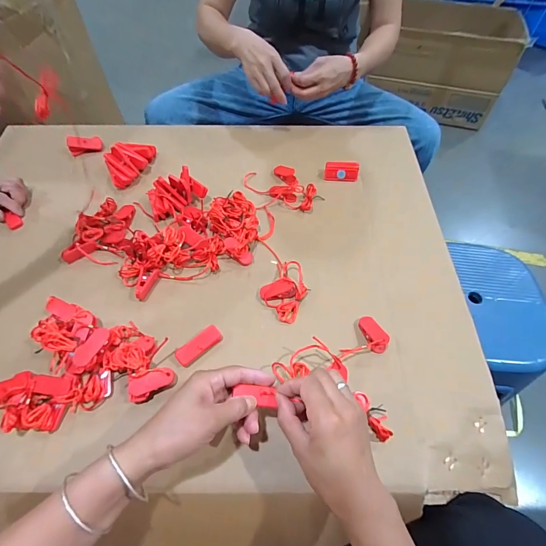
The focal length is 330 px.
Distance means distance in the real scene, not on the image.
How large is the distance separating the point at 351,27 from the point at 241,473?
93.8 centimetres

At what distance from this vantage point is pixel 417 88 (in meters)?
1.387

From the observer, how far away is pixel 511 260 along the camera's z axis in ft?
2.085

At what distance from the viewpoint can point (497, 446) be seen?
0.379 metres

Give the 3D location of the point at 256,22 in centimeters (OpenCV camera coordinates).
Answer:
(-4.0, -61.8, 80.5)

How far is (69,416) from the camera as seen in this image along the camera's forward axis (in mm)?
373

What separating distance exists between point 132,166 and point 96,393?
1.274ft

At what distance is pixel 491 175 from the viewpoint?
1359 mm

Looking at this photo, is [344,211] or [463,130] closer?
[344,211]

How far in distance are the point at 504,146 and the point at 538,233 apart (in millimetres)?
403

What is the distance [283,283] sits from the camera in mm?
443

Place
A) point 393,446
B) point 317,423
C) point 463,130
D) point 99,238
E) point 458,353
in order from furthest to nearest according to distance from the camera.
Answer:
1. point 463,130
2. point 99,238
3. point 458,353
4. point 393,446
5. point 317,423

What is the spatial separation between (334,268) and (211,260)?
20.0 centimetres

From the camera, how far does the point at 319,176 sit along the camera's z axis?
0.588m

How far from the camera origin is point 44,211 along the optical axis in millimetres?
555

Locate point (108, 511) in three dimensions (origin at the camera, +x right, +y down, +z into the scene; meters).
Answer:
(-0.140, 0.203, 0.278)

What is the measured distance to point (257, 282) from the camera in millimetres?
490

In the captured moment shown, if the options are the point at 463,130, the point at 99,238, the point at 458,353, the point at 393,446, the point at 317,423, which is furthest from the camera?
the point at 463,130

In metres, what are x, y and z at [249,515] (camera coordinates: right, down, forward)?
(-0.025, 0.258, 0.347)

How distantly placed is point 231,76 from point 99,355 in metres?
0.728

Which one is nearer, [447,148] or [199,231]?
[199,231]

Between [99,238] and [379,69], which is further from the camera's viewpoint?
[379,69]

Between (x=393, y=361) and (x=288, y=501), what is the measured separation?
0.198 m
